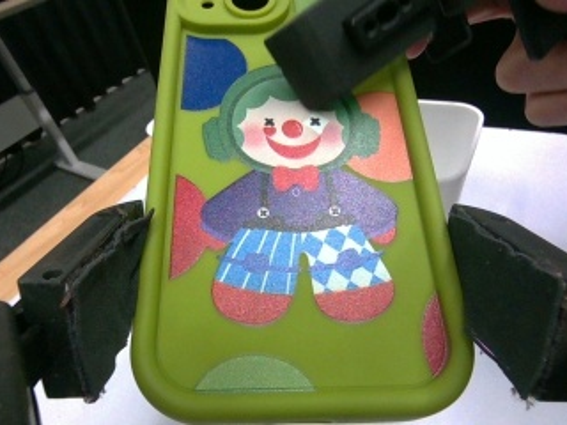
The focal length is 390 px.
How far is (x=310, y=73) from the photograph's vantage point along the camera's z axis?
0.344ft

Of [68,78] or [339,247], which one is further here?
[68,78]

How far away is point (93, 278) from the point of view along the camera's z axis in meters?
0.063

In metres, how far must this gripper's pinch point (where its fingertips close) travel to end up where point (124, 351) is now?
0.242

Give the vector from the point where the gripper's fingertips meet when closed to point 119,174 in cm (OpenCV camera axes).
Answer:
(-23.2, -6.1, 41.1)

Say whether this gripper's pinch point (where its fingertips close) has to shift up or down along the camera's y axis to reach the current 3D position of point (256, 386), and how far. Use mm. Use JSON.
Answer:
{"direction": "down", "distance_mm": 27}

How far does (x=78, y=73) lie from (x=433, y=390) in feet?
8.603

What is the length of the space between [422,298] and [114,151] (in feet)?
6.682

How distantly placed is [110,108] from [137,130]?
0.386 metres

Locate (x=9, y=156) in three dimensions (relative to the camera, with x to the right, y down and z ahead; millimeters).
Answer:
(-1454, -297, 1941)

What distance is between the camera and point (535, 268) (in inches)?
2.51

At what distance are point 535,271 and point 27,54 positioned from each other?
2468 millimetres

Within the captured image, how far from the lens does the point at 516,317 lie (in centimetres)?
6.9

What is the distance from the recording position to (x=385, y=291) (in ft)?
0.282

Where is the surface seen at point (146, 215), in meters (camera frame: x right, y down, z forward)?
(-0.031, 0.001, 0.085)

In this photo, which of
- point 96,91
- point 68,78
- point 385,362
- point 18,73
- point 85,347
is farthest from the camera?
point 96,91

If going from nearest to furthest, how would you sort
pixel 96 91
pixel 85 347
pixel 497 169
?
1. pixel 85 347
2. pixel 497 169
3. pixel 96 91

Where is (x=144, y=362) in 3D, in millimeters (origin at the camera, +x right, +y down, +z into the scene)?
(-28, 30, 75)

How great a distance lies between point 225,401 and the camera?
74 millimetres

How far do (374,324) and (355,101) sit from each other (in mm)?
58

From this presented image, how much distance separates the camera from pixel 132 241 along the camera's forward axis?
0.078 m

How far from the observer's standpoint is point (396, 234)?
3.56 inches

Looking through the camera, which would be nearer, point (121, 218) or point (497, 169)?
point (121, 218)

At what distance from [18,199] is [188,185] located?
1.990m

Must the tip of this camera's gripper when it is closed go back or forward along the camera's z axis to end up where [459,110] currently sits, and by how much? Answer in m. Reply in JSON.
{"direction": "forward", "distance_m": 0.188}

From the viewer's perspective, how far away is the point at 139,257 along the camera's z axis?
0.082 meters

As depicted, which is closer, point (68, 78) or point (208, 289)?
point (208, 289)
